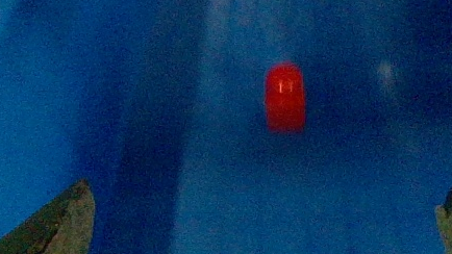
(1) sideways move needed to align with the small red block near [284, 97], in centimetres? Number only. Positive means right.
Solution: 3.0
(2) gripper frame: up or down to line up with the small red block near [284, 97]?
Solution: down
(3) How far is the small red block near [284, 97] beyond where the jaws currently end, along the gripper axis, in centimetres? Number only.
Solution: 19.7
